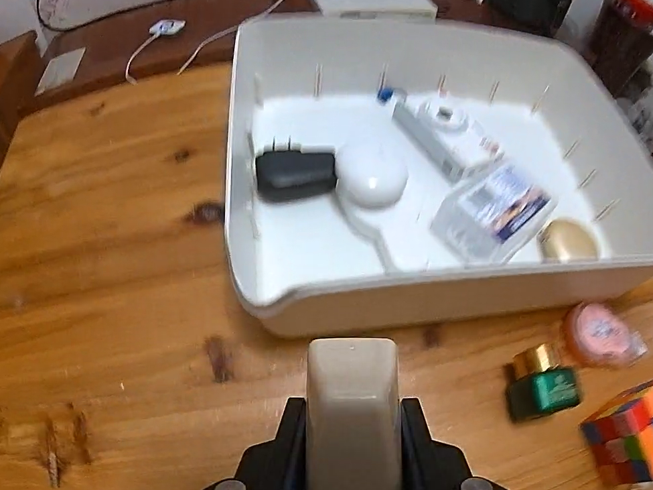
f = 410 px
If the camera fired its flash, would the beige rounded block at column 353, row 395 catch more of that light than the black adapter?
(a) no
(b) yes
-> (b)
Sorting by position in the frame with the lowest in the image listed first, which of the beige rounded block at column 353, row 395 or the black adapter comes first?
(a) the beige rounded block
(b) the black adapter
-> (a)
After applying np.flipud to the image, which would appear lower, the beige rounded block at column 353, row 395 or the black adapter?
(a) the black adapter
(b) the beige rounded block
-> (a)
If a depth cutoff kept only the closer of the white mouse and the beige rounded block at column 353, row 395, would the white mouse be cut out?
(a) no
(b) yes
-> (b)
